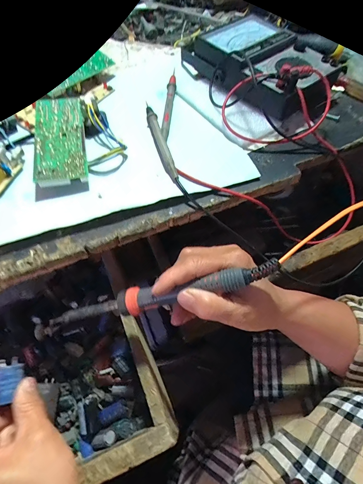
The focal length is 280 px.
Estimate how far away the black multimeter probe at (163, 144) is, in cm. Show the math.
Edges: (146, 106), (175, 182)
Physical size ≈ 9.5 cm
Size in the image = √((175 − 146)² + (182 − 106)²) = 81 px
Depth = focal length × physical size ÷ size in the image = 280 × 9.5 ÷ 81 = 32.8 cm
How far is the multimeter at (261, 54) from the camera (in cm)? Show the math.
Edges: (204, 34), (324, 105)
Physical size ≈ 18.3 cm
Size in the image = √((324 − 204)² + (105 − 34)²) = 139 px
Depth = focal length × physical size ÷ size in the image = 280 × 18.3 ÷ 139 = 36.9 cm
